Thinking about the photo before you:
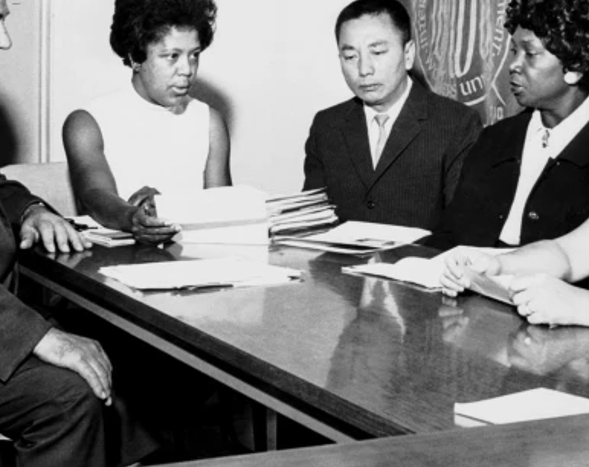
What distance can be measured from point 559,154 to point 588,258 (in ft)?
1.99

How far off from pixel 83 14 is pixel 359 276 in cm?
244

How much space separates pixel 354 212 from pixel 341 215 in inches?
1.9

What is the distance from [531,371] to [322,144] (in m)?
2.07

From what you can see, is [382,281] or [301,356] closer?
[301,356]

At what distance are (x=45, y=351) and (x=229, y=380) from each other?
0.55 m

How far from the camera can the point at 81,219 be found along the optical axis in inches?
144

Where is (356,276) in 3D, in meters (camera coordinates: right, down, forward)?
(0.14, 0.10, 2.92)

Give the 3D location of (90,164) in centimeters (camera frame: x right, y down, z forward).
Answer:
(-60, -21, 379)

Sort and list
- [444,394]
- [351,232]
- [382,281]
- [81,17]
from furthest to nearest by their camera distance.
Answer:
[81,17]
[351,232]
[382,281]
[444,394]

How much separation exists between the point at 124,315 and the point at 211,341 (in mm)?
541

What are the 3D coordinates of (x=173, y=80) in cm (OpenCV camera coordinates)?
(-37, -46, 386)

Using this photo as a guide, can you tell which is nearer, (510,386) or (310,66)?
(510,386)

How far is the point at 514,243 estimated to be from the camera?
11.5ft

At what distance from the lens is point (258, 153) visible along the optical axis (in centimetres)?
545

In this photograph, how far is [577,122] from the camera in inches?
137

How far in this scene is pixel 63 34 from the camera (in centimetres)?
492

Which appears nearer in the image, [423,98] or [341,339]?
[341,339]

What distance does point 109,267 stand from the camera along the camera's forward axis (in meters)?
3.03

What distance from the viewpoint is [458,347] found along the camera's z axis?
225 centimetres

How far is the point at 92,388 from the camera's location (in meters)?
2.71

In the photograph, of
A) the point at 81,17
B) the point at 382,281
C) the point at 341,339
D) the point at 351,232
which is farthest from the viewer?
the point at 81,17

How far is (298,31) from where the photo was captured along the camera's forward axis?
5.47 m
